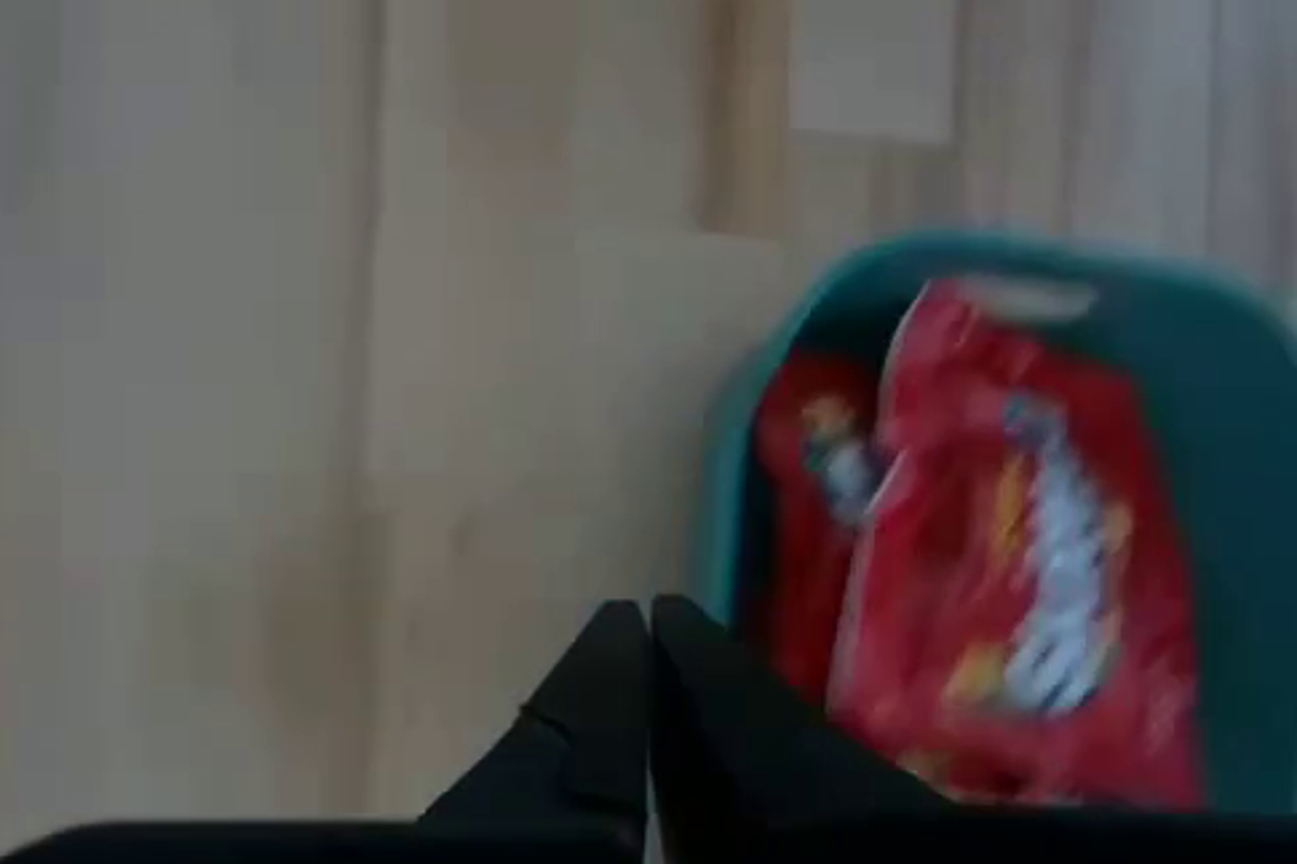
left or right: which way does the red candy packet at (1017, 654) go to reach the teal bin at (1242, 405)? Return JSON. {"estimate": "right"}
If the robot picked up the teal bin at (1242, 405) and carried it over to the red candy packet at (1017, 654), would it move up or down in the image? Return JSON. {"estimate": "down"}
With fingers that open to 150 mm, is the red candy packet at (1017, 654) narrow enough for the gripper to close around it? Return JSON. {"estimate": true}
